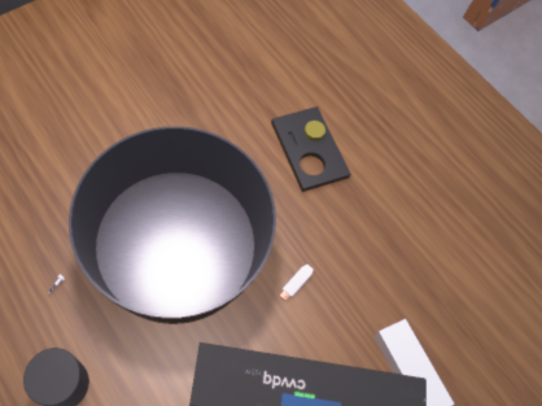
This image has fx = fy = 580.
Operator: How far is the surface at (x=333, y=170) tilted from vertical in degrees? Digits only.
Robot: 89
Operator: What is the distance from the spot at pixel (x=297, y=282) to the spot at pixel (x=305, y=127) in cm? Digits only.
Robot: 17.9
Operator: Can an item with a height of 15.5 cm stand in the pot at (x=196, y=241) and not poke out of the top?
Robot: no
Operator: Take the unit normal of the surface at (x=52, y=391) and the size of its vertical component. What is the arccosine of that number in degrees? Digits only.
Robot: 0
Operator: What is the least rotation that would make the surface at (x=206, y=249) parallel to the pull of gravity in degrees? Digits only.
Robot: 90
